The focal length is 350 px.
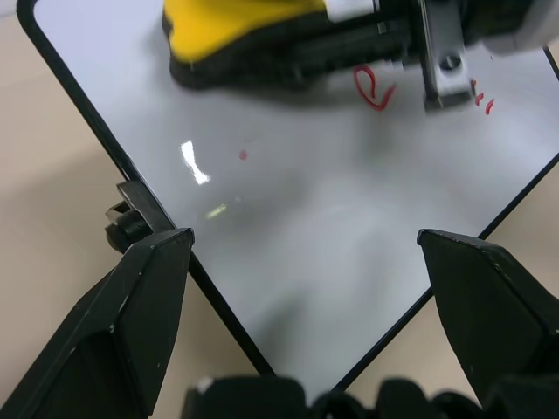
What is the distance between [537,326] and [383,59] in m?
0.101

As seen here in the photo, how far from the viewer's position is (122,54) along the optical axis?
12.9 centimetres

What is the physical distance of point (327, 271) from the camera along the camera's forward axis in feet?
0.484

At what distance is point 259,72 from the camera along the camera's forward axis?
0.435 ft

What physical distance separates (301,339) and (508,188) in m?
0.140

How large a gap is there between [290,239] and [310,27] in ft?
0.262

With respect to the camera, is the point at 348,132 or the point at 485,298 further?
the point at 348,132

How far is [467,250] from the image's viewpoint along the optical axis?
82mm

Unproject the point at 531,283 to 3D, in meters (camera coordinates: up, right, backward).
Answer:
(-0.015, 0.051, -0.068)

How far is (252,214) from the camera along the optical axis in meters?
0.140

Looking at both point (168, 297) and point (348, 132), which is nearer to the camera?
point (168, 297)

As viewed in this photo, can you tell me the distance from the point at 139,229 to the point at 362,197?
0.096m

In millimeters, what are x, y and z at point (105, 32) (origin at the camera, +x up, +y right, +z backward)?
(66, -64, -126)

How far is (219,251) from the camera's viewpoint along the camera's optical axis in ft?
0.437

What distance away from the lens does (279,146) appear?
0.148m

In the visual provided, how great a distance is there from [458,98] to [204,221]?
99 millimetres

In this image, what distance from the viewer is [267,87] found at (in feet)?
0.486

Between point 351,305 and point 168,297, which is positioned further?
point 351,305

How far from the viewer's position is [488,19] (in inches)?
4.54

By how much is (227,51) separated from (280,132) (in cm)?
4.0

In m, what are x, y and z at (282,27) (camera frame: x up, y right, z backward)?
(0.063, 0.001, -0.117)
